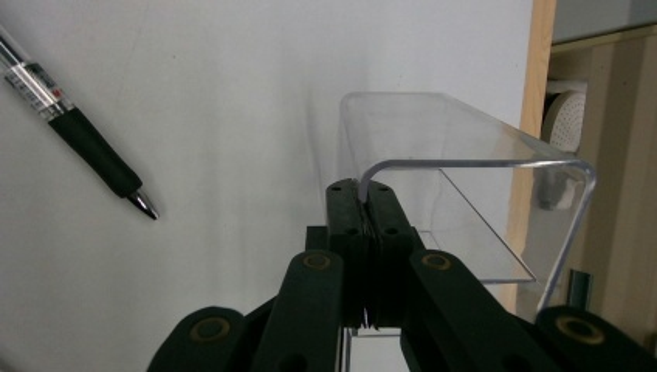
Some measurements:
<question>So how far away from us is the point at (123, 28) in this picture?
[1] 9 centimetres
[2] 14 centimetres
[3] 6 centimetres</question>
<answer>[2]</answer>
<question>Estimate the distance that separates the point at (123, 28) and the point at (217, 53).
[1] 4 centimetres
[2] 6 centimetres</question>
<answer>[1]</answer>
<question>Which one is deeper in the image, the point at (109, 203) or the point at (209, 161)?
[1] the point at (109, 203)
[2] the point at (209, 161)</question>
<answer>[2]</answer>
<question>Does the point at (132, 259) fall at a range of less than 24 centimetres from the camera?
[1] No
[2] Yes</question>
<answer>[2]</answer>
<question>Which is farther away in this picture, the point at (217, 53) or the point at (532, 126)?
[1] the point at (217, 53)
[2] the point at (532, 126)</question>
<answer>[2]</answer>
